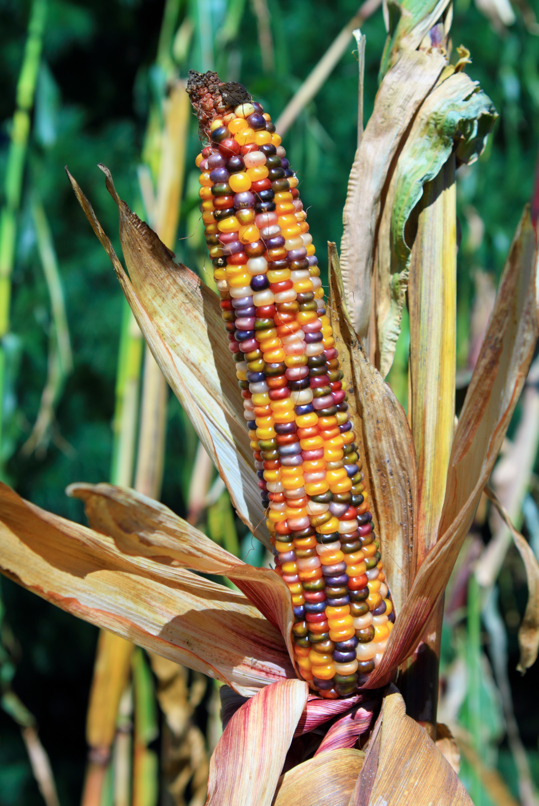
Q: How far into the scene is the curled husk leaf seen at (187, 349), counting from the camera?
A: Around 0.218 m
